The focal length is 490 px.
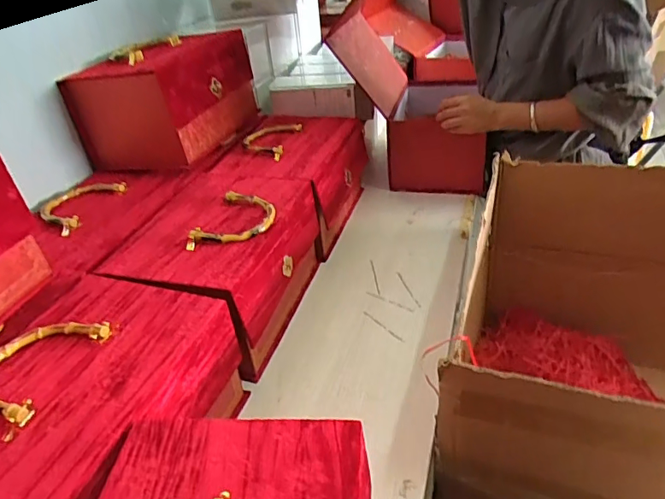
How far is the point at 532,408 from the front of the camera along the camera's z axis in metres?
0.48

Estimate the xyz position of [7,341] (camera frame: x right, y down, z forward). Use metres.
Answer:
(-0.372, 0.105, 0.563)

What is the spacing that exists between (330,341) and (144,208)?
0.38 m

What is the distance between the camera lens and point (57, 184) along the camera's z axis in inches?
40.57

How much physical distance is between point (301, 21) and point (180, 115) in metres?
0.57

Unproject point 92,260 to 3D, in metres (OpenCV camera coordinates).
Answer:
(-0.330, 0.015, 0.679)

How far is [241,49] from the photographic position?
1.01m

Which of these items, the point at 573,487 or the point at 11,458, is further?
the point at 573,487

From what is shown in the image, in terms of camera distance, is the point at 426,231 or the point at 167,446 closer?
the point at 167,446

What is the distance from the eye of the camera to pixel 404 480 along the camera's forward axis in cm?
56.7

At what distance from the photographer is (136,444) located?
439 millimetres

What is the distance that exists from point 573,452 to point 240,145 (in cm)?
74.9

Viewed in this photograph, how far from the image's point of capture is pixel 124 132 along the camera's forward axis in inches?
34.97

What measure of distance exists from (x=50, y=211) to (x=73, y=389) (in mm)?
414

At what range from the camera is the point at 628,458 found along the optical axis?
1.567 ft

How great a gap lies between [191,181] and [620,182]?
0.72m

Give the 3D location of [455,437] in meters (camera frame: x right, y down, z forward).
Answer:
(0.138, 0.210, 0.553)

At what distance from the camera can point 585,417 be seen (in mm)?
463

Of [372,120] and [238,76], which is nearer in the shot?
[238,76]

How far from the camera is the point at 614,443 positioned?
47.3 centimetres

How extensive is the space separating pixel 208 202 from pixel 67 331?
1.073 ft

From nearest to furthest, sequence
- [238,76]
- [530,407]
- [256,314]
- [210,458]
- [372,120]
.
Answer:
[210,458] < [530,407] < [256,314] < [238,76] < [372,120]

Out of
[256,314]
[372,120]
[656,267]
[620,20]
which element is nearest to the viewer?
[256,314]
